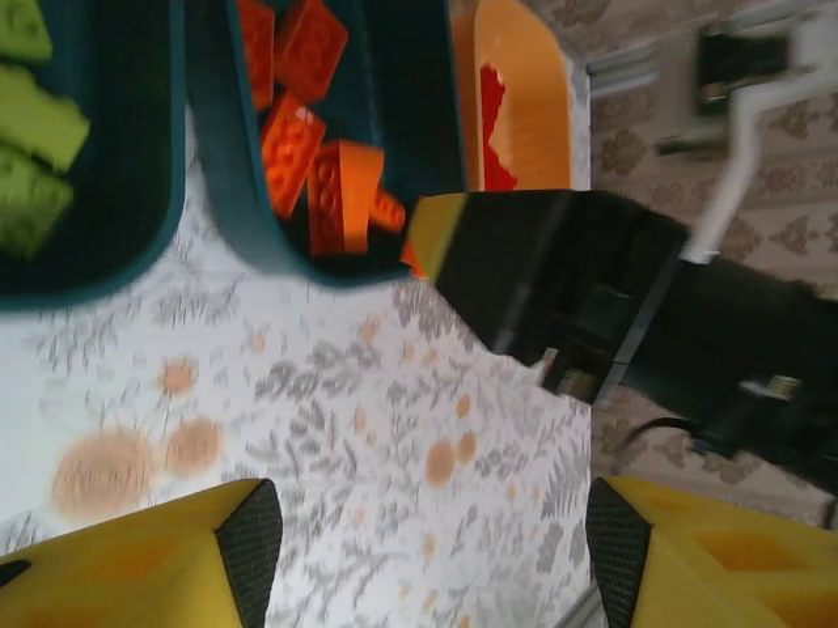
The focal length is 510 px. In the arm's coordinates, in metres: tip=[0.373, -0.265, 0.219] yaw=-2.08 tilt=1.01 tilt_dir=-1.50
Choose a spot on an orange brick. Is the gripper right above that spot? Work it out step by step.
Orange brick: pixel (345, 175)
Spot straight below the gripper: (58, 411)
Error right in the image ≈ 0.130 m
Error up in the image ≈ 0.123 m
Image right, in the arm's axes = (cos(yaw), sin(yaw)) = (cos(-2.08), sin(-2.08)) = (-0.487, -0.873)
Image up, in the arm's axes = (-sin(yaw), cos(yaw)) = (0.873, -0.487)
Move = error right × image right + error up × image up = 0.130 × (-0.487, -0.873) + 0.123 × (0.873, -0.487) = (0.044, -0.173) m
New position = tip + move = (0.373, -0.265) + (0.044, -0.173) = (0.417, -0.438) m
Length of the move = √(0.044² + (-0.173)²) = 0.179 m
Lined up (within 0.02 m)? 0.179 ≥ 0.02, so no
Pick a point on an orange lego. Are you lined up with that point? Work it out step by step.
Orange lego: pixel (312, 38)
Spot straight below the gripper: (58, 411)
Error right in the image ≈ 0.113 m
Error up in the image ≈ 0.202 m
Image right, in the arm's axes = (cos(yaw), sin(yaw)) = (cos(-2.08), sin(-2.08)) = (-0.487, -0.873)
Image up, in the arm's axes = (-sin(yaw), cos(yaw)) = (0.873, -0.487)
Move = error right × image right + error up × image up = 0.113 × (-0.487, -0.873) + 0.202 × (0.873, -0.487) = (0.121, -0.197) m
New position = tip + move = (0.373, -0.265) + (0.121, -0.197) = (0.494, -0.462) m
Length of the move = √(0.121² + (-0.197)²) = 0.231 m
Lined up (within 0.02 m)? 0.231 ≥ 0.02, so no
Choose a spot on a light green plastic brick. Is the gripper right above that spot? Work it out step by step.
Light green plastic brick: pixel (24, 35)
Spot straight below the gripper: (58, 411)
Error right in the image ≈ -0.018 m
Error up in the image ≈ 0.148 m
Image right, in the arm's axes = (cos(yaw), sin(yaw)) = (cos(-2.08), sin(-2.08)) = (-0.487, -0.873)
Image up, in the arm's axes = (-sin(yaw), cos(yaw)) = (0.873, -0.487)
Move = error right × image right + error up × image up = -0.018 × (-0.487, -0.873) + 0.148 × (0.873, -0.487) = (0.138, -0.056) m
New position = tip + move = (0.373, -0.265) + (0.138, -0.056) = (0.511, -0.321) m
Length of the move = √(0.138² + (-0.056)²) = 0.149 m
Lined up (within 0.02 m)? 0.149 ≥ 0.02, so no
